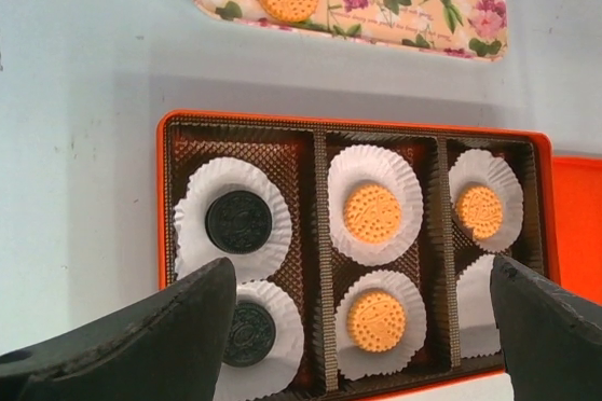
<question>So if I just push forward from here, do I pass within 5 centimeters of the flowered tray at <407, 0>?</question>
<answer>Nope.</answer>
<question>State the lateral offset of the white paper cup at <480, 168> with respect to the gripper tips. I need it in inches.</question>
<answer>4.2 to the right</answer>
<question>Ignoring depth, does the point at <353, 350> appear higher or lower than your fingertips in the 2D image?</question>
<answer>Lower.</answer>
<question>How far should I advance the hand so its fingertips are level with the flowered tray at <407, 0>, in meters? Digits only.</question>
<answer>0.340</answer>
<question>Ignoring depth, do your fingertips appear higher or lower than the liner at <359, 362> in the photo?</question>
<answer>Higher.</answer>
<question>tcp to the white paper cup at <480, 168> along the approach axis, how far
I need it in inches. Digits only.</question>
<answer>8.7</answer>
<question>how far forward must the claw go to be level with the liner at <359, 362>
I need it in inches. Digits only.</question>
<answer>2.3</answer>
